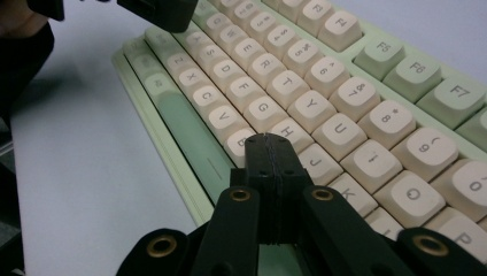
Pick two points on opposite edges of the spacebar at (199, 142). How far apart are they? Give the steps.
Actual size ≈ 1.7 cm
Opposite edges: (183, 152), (211, 135)
Size in pixels = √((211 - 183)² + (152 - 135)²) = 33 px
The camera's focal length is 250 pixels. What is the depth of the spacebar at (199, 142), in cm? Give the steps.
Depth = focal length × actual size / size in pixels = 250 × 1.7 / 33 = 12.9 cm
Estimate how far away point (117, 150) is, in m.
0.17
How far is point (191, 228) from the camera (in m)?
0.13
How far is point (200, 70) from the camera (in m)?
0.15
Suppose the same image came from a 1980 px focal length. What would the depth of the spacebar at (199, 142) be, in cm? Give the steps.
Depth = focal length × actual size / size in pixels = 1980 × 1.7 / 33 = 102.0 cm
